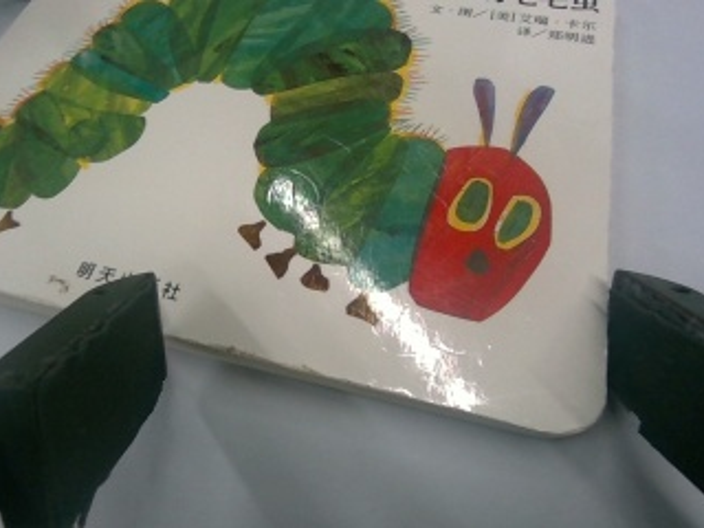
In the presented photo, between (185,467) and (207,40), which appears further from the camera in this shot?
(207,40)

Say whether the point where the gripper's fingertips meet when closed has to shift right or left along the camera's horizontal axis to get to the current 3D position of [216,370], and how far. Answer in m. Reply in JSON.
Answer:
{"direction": "left", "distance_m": 0.033}

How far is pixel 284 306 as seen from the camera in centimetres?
9.1

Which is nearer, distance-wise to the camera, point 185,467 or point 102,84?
point 185,467

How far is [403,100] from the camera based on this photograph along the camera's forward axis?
110 millimetres

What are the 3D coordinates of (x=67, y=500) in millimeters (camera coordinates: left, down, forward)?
(36, 30, 59)

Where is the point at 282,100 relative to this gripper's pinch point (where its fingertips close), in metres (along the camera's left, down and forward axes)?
(0.022, -0.045, 0.001)

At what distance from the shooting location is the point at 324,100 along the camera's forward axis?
0.368 ft

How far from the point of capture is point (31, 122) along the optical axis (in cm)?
11.8

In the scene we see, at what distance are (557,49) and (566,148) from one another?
0.033 meters

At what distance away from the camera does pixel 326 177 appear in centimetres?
10.1

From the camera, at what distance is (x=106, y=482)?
9.6cm

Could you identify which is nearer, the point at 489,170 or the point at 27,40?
the point at 489,170

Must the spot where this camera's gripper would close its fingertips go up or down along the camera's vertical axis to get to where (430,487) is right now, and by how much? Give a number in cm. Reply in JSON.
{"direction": "down", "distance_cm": 3.6}

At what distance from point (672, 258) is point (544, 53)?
5.7 cm

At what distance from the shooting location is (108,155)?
11.0 centimetres

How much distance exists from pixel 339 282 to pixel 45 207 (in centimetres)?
6.9

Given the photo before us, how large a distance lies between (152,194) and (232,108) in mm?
28

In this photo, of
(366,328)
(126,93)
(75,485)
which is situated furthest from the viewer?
(126,93)

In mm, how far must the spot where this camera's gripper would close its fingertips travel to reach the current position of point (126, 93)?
80

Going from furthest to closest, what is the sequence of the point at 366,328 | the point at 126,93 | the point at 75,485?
the point at 126,93 > the point at 366,328 > the point at 75,485

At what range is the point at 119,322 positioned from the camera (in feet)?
0.226

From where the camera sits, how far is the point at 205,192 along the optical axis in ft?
0.336

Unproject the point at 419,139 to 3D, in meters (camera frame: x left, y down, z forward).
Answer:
(-0.015, -0.027, 0.104)

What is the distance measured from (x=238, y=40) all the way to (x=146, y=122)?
0.114 feet

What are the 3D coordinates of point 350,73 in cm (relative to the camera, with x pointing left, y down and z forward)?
(0.0, -4.6, 11.6)

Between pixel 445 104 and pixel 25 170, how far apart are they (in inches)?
3.91
